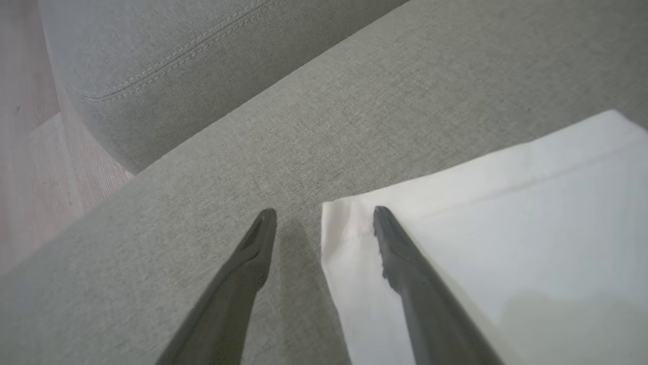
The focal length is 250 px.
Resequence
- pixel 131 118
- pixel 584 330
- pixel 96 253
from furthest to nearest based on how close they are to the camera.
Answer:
pixel 131 118 > pixel 96 253 > pixel 584 330

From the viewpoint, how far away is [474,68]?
0.403 ft

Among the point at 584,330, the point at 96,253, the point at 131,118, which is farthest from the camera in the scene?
the point at 131,118

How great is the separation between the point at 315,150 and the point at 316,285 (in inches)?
2.44

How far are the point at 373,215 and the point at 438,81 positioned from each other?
78mm

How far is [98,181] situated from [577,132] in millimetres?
835

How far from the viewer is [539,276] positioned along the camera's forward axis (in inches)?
3.28

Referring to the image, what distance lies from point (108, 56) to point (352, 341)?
0.300 meters

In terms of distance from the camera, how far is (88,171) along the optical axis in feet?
2.007

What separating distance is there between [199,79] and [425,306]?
0.854 ft

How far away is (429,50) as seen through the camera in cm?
13.5

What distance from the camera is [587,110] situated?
4.05 inches

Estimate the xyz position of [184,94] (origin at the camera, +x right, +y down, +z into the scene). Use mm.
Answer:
(-133, -94, 232)

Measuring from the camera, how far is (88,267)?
0.125 meters

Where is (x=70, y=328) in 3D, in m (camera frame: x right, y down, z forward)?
(-0.122, 0.065, 0.111)

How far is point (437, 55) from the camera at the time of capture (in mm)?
132

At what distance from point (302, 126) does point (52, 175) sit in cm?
86.6

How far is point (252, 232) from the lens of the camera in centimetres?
8.9

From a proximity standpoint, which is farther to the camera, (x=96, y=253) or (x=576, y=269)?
(x=96, y=253)

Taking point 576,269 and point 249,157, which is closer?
point 576,269

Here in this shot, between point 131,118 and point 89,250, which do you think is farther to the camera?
point 131,118

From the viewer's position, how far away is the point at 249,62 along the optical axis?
9.56 inches

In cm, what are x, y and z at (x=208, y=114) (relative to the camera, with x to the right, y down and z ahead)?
(-11.8, -8.0, 25.1)
